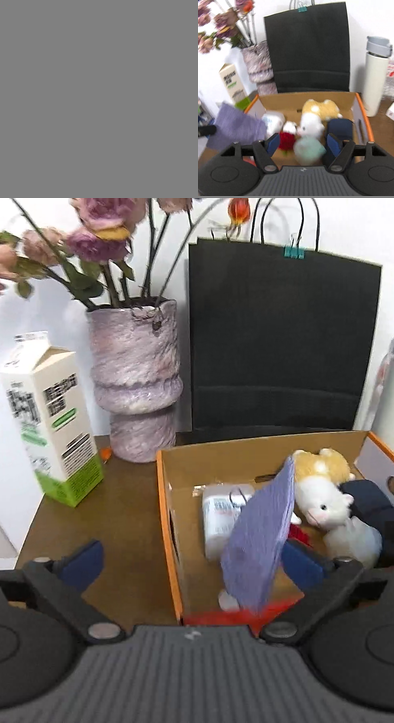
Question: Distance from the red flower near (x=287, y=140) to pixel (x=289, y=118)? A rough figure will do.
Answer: 105 mm

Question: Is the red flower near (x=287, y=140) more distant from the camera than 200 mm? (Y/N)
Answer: Y

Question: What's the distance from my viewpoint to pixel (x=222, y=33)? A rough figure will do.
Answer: 241 mm

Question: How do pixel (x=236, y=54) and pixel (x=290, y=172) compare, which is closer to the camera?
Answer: pixel (x=290, y=172)

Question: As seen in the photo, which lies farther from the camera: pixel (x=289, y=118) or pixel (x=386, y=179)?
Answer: pixel (x=289, y=118)

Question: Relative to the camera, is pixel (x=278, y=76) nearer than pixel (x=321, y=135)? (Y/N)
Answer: N

